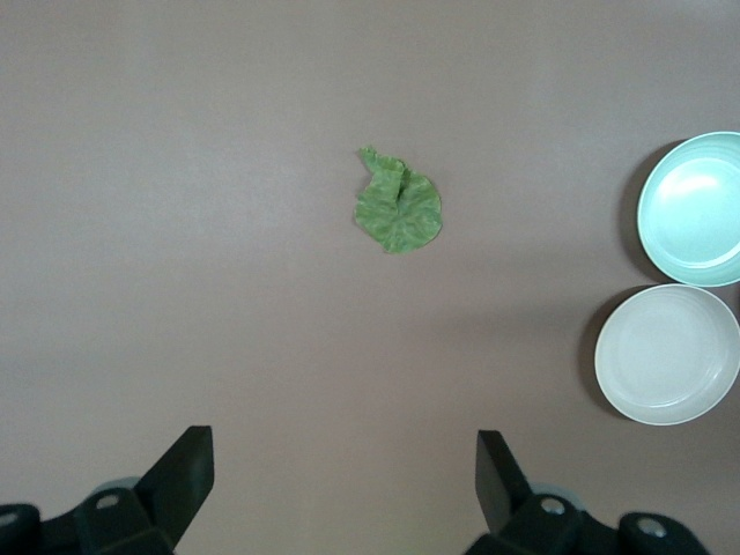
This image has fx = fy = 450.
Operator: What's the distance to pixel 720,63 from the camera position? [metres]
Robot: 0.570
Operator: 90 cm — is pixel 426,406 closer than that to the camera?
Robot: Yes.
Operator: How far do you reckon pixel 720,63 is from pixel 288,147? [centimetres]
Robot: 56.6
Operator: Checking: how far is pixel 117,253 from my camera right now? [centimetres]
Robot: 61.0
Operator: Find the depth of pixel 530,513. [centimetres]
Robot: 10.3
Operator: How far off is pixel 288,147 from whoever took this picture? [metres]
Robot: 0.589
